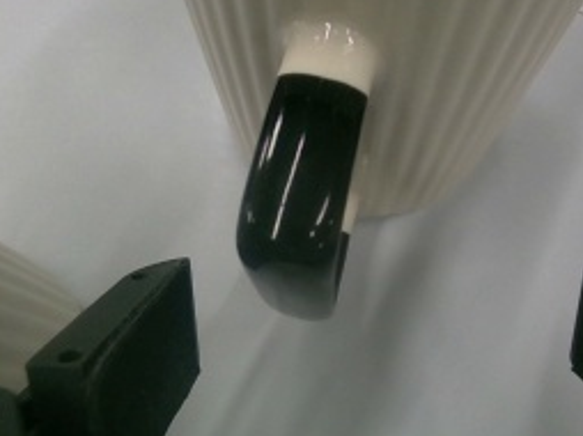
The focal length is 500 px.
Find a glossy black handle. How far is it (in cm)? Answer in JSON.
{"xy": [292, 237], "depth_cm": 7.1}
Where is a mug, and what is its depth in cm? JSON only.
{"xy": [372, 69], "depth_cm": 8.4}
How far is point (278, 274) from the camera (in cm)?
7.5
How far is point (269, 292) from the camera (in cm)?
8.5
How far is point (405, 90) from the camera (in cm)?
9.2
